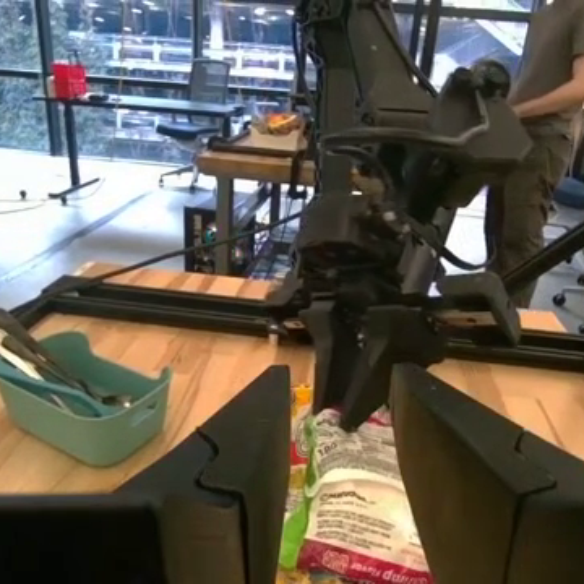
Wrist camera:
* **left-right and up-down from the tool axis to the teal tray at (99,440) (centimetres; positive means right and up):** (-17.5, -20.1)
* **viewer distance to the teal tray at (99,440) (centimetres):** 42.9
